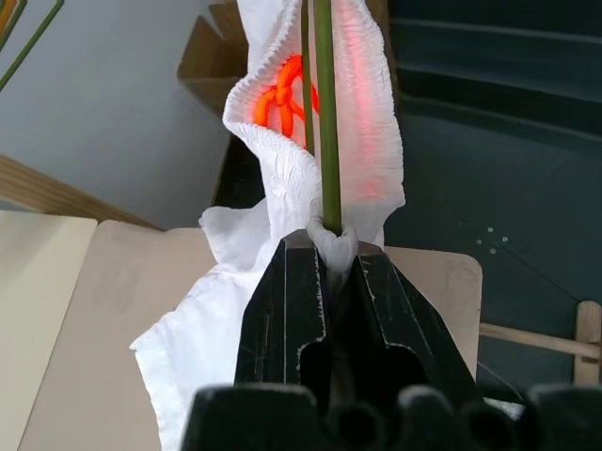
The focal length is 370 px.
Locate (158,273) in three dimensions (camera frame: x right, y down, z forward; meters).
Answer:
(-0.154, 0.057, 0.414)

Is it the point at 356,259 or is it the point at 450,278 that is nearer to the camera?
the point at 356,259

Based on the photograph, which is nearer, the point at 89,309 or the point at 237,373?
the point at 237,373

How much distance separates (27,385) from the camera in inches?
16.62

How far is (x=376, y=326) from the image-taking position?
0.207ft

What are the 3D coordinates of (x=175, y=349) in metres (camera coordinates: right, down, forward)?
(-0.112, 0.117, 0.343)

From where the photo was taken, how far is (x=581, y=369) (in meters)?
0.821

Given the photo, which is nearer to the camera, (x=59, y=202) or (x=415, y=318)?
(x=415, y=318)

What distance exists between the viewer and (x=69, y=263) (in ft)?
1.549

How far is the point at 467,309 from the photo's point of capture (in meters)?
0.290

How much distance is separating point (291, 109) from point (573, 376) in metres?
1.043

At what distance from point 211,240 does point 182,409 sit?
154 millimetres

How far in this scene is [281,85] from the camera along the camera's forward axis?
0.473ft

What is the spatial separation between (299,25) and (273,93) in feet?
0.085

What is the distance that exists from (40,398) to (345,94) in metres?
0.480

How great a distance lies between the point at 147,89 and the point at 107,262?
1.718 ft

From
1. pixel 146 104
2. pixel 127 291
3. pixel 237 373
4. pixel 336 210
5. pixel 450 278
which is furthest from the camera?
pixel 146 104

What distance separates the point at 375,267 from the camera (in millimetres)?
73

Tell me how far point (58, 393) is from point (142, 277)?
153 millimetres

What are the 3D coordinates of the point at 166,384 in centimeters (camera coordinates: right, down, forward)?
(-11.9, 14.8, 33.8)

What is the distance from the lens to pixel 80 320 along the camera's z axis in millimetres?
430

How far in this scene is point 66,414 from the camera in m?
0.387

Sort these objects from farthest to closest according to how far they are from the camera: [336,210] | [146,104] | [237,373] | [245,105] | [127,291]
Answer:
[146,104], [127,291], [245,105], [336,210], [237,373]
